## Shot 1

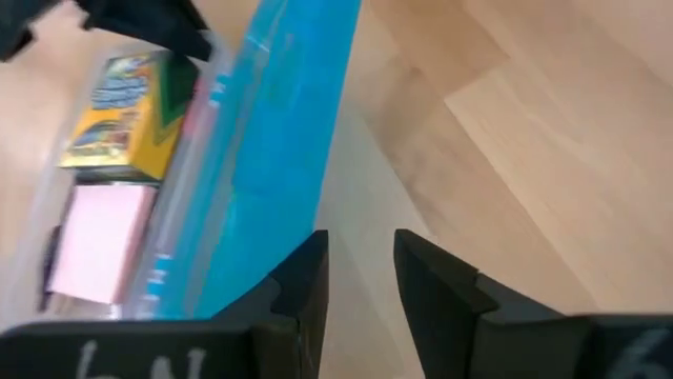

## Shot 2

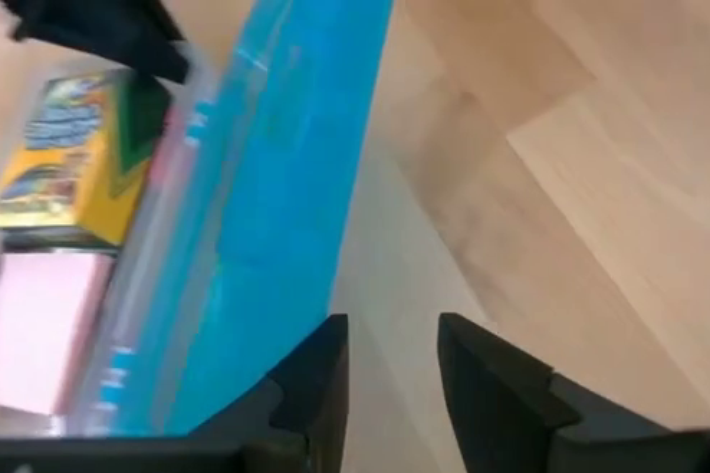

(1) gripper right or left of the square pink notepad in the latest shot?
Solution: Right.
